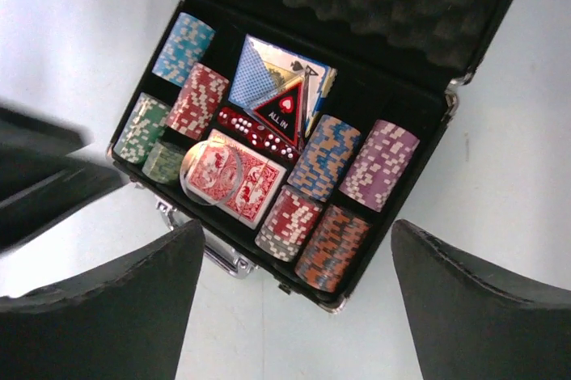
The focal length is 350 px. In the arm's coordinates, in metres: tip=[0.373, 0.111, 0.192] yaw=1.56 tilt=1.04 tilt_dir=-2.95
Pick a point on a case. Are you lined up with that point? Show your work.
Case: pixel (402, 42)
Spot straight below the gripper: (353, 227)
Offset right in the image ≈ 0.044 m
Offset up in the image ≈ 0.145 m
Image right, in the arm's axes = (cos(yaw), sin(yaw)) = (cos(1.56), sin(1.56)) = (0.011, 1.000)
Image up, in the arm's axes = (-sin(yaw), cos(yaw)) = (-1.000, 0.011)
Move = offset right * image right + offset up * image up = 0.044 * (0.011, 1.000) + 0.145 * (-1.000, 0.011) = (-0.145, 0.046) m
New position = tip + move = (0.373, 0.111) + (-0.145, 0.046) = (0.228, 0.157) m
Distance to move = sqrt((-0.145)^2 + 0.046^2) = 0.152 m
Lined up (within 0.02 m)? 0.152 >= 0.02, so no
